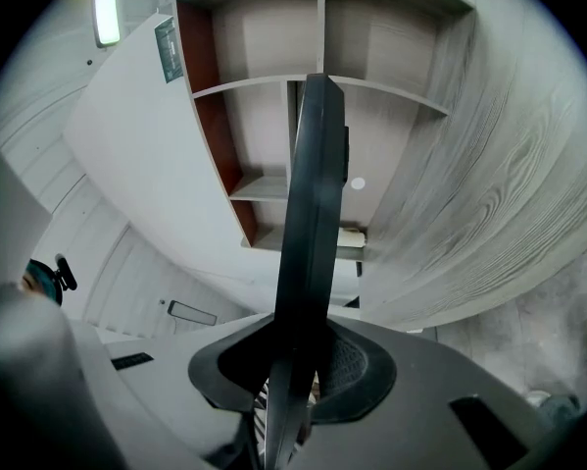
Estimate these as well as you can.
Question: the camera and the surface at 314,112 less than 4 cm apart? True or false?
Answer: False

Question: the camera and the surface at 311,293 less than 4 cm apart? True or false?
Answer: False

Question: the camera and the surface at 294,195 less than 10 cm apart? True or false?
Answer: True

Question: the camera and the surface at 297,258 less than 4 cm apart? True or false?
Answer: False

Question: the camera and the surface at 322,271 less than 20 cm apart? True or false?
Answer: True

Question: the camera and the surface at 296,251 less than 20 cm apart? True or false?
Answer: True

